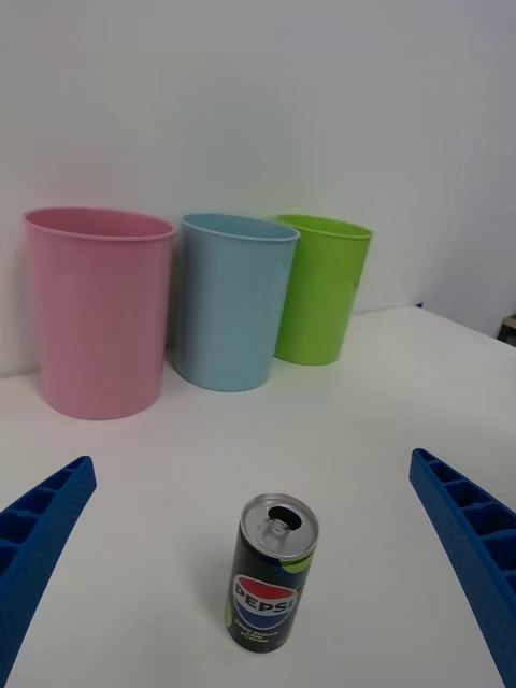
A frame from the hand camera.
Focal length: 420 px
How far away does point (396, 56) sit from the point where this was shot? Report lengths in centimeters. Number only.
71.6
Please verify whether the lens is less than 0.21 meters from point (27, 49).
No
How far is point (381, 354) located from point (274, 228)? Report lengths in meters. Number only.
0.325
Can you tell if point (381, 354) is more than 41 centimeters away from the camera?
Yes
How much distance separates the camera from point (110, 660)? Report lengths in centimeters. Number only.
28.0
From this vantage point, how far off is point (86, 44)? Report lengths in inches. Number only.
18.5
